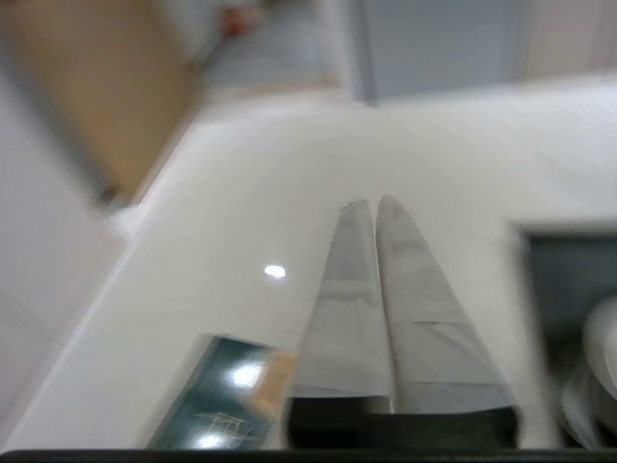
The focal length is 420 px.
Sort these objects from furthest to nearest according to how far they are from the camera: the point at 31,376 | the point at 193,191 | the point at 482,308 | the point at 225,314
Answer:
the point at 31,376 > the point at 193,191 > the point at 225,314 > the point at 482,308

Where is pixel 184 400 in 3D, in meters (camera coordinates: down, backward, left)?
(0.153, -0.382, 0.112)

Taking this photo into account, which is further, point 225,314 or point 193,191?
point 193,191

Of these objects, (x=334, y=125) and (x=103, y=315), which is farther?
(x=334, y=125)

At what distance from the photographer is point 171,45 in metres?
2.257

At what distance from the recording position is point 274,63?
2637 millimetres

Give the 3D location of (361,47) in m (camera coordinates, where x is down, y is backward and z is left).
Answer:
(-0.712, -1.617, -0.207)

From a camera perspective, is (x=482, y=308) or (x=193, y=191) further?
(x=193, y=191)

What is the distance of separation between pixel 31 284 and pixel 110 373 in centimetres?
107.2

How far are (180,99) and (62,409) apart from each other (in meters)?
2.114

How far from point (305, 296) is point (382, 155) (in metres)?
0.249

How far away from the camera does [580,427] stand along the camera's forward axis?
28.3 centimetres

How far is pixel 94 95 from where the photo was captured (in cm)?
166.5

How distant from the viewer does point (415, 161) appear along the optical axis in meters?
0.556

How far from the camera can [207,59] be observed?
2902 mm

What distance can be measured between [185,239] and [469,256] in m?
0.341

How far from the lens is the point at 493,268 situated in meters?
0.412

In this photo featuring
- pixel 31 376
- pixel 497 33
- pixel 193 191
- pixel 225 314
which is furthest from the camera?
pixel 497 33

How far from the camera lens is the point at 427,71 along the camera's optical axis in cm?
164.1

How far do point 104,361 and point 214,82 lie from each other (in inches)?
98.17

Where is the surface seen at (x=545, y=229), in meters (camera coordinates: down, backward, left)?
(-0.002, -0.425, -0.250)

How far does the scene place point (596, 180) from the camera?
1.500ft

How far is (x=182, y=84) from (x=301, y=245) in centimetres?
211.4
